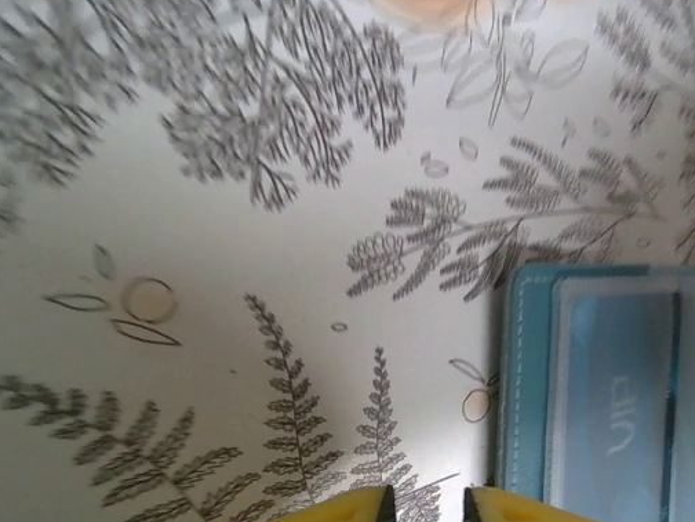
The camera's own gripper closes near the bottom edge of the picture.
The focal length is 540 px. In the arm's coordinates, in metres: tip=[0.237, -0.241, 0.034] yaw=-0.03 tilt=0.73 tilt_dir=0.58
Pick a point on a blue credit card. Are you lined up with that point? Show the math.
Blue credit card: at (610, 450)
Spot straight below the gripper: (369, 477)
Error right in the image ≈ 0.067 m
Error up in the image ≈ -0.005 m (measured in the arm's xy plane; from this camera angle, the point appears above the landing spot)
Image right, in the arm's axes = (cos(yaw), sin(yaw)) = (cos(-0.03), sin(-0.03)) = (1.000, -0.030)
Image up, in the arm's axes = (-sin(yaw), cos(yaw)) = (0.030, 1.000)
Move = error right × image right + error up × image up = 0.067 × (1.000, -0.030) + (-0.005) × (0.030, 1.000) = (0.067, -0.007) m
Goal = tip + move = (0.237, -0.241) + (0.067, -0.007) = (0.304, -0.248) m
Length of the move = √(0.067² + (-0.007)²) = 0.067 m
Lined up (within 0.02 m)? 0.067 ≥ 0.02, so no
